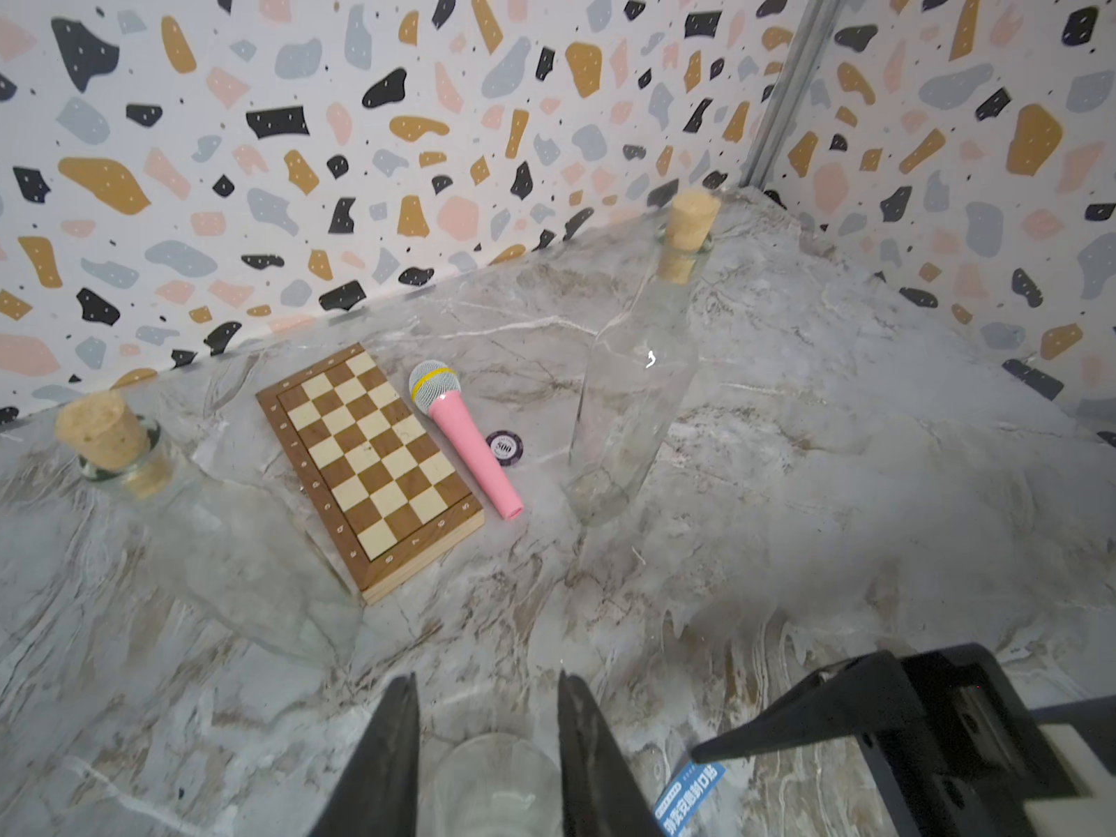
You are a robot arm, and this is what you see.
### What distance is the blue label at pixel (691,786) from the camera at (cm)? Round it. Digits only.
32

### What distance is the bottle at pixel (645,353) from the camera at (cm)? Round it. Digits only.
28

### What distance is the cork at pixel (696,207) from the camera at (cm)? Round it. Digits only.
22

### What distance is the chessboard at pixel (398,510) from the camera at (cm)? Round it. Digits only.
41

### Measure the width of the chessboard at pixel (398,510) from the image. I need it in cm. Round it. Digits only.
12

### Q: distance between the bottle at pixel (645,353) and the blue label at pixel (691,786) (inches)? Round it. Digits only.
11

